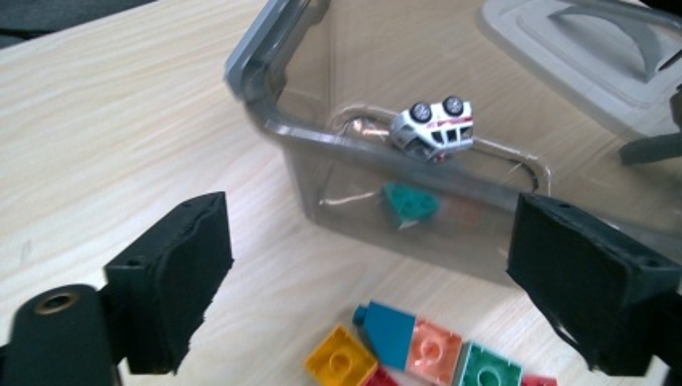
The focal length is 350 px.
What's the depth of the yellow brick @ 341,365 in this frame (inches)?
8.0 inches
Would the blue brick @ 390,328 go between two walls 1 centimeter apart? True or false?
False
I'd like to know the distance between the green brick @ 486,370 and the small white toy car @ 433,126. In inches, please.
6.5 inches
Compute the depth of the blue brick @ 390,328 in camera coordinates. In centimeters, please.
20.3 centimeters
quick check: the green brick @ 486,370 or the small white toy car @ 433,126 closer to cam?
The green brick
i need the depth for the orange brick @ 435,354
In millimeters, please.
209 millimeters
